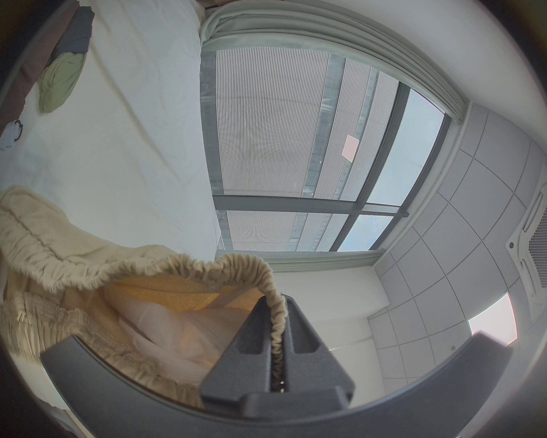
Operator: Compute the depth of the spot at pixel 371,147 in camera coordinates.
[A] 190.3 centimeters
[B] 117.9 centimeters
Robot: B
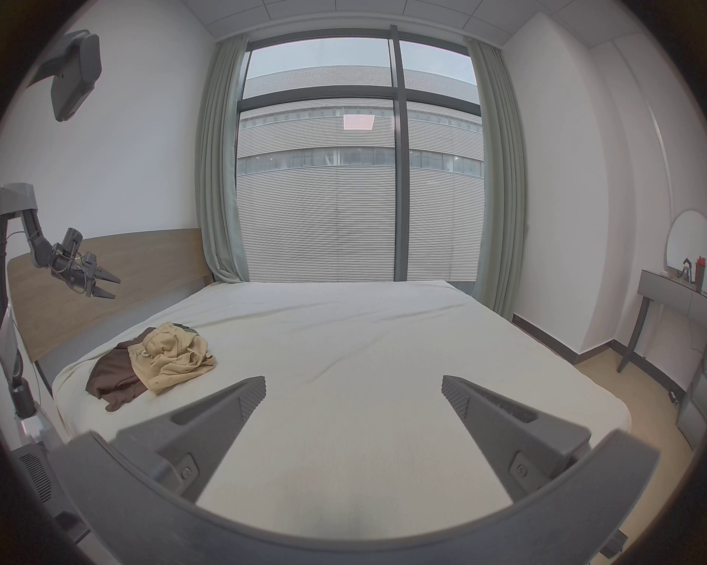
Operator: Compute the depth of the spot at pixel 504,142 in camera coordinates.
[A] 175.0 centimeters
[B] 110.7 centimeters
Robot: B
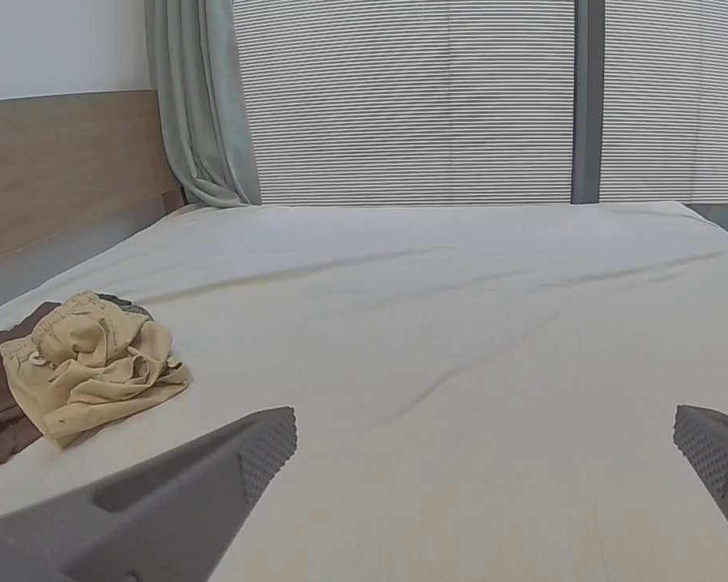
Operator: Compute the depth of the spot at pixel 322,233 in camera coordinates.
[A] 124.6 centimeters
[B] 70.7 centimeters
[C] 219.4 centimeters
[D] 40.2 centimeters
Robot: A
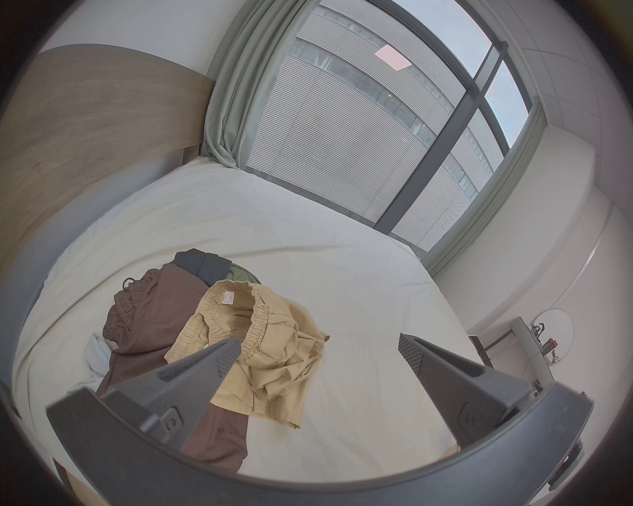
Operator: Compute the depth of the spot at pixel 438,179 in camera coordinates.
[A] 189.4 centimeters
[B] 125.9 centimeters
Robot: B
